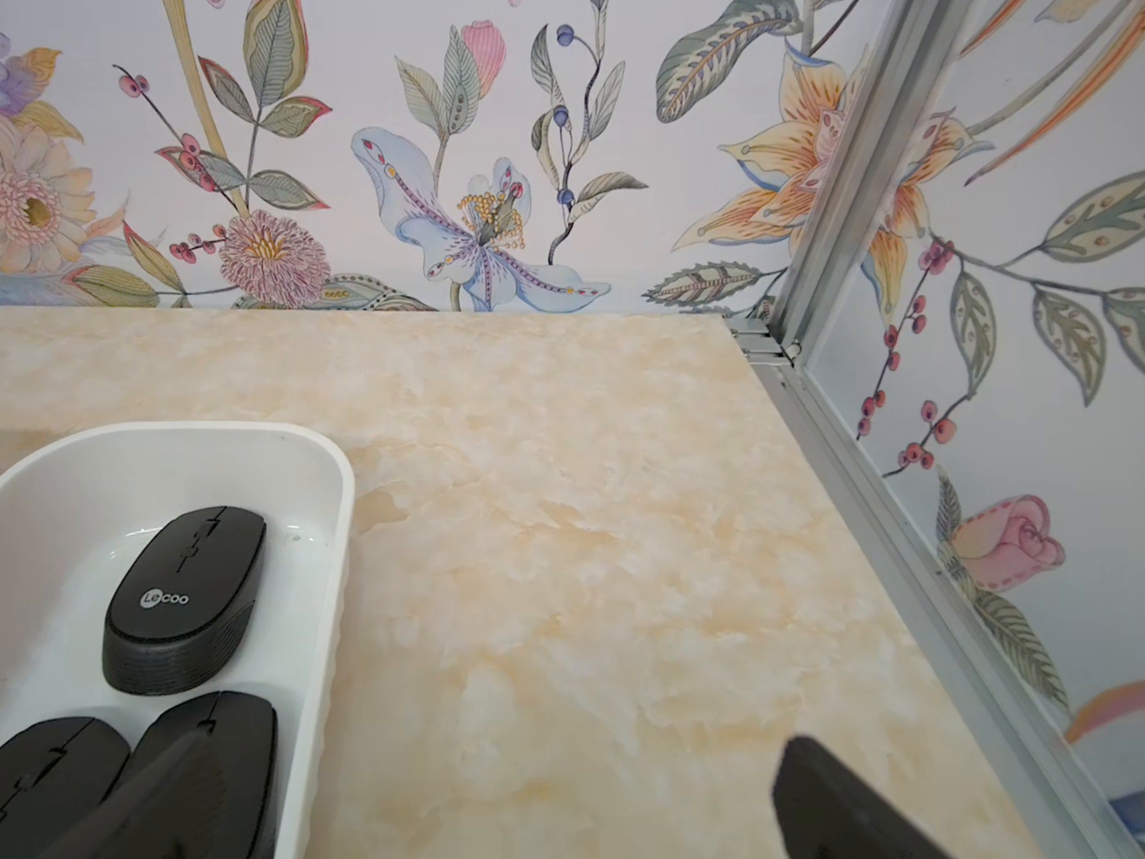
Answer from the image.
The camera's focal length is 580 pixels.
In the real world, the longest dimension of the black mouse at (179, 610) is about 9.2 cm.
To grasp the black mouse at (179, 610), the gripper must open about 6.0 cm.
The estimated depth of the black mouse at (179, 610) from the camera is 26.1 cm.
